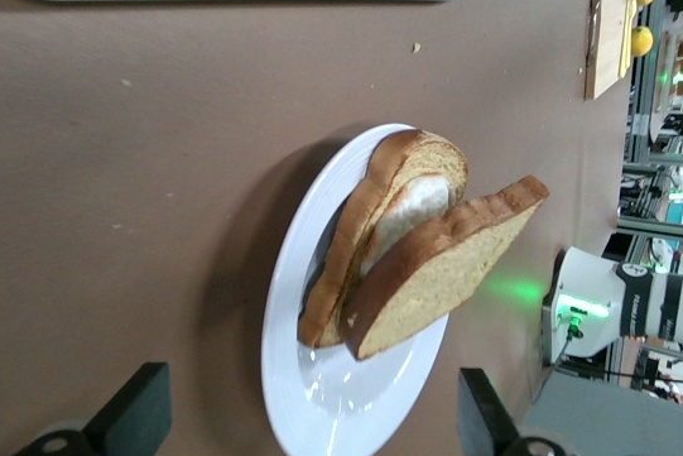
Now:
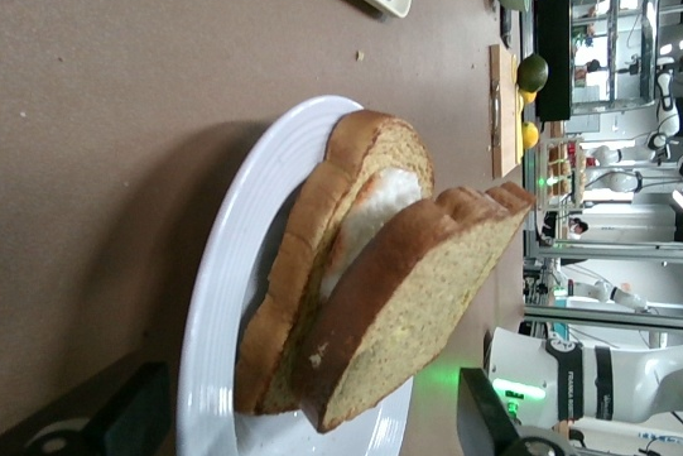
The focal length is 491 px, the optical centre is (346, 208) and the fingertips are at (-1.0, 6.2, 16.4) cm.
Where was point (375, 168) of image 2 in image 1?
[404, 181]
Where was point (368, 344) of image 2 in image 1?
[384, 315]
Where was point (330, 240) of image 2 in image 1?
[366, 237]
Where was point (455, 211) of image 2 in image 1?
[453, 228]
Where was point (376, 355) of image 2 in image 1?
[395, 318]
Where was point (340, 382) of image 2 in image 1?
[366, 336]
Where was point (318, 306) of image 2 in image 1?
[359, 279]
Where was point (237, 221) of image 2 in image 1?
[298, 238]
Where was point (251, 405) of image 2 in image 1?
[312, 343]
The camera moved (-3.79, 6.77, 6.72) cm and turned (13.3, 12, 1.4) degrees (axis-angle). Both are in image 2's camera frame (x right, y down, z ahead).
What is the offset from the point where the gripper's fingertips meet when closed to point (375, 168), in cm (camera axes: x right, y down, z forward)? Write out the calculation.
Match in image 1: (404, 181)
Lens distortion: small
Without the rotation = (404, 181) rotated by (-13.3, -12, -1.4) degrees = (301, 296)
Shift in y = 296 - 168 = 128 px
Pixels from centre = 296 - 208 = 88 px
Depth = (focal length * move down - pixels from centre * move ahead) / shift = (491 * 6.77 - 88 * 6.72) / 128 = (3324.07 - 591.36) / 128 = 2732.71 / 128 = 21.3 cm
Right of the camera = (x - centre x) * depth / focal length = (375 - 346) * 21.3 / 491 = 1.3 cm
Down from the camera = (y - centre y) * depth / focal length = (168 - 208) * 21.3 / 491 = -1.7 cm
Offset = (right, down, depth) - fingertips = (1.3, -1.7, 21.3) - (-1.0, 6.2, 16.4) = (2.3, -7.9, 4.9) cm
Between the fingers? no
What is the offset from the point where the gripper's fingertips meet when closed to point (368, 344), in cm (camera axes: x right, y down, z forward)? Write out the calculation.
Match in image 1: (384, 315)
Lens distortion: small
Without the rotation = (384, 315) rotated by (-13.3, -12, -1.4) degrees = (283, 445)
Shift in y = 445 - 344 = 101 px
Pixels from centre = 445 - 208 = 237 px
Depth = (focal length * move down - pixels from centre * move ahead) / shift = (491 * 6.77 - 237 * 6.72) / 101 = (3324.07 - 1592.64) / 101 = 1731.43 / 101 = 17.1 cm
Right of the camera = (x - centre x) * depth / focal length = (368 - 346) * 17.1 / 491 = 0.8 cm
Down from the camera = (y - centre y) * depth / focal length = (344 - 208) * 17.1 / 491 = 4.7 cm
Offset = (right, down, depth) - fingertips = (0.8, 4.7, 17.1) - (-1.0, 6.2, 16.4) = (1.8, -1.5, 0.7) cm
Between the fingers? maybe
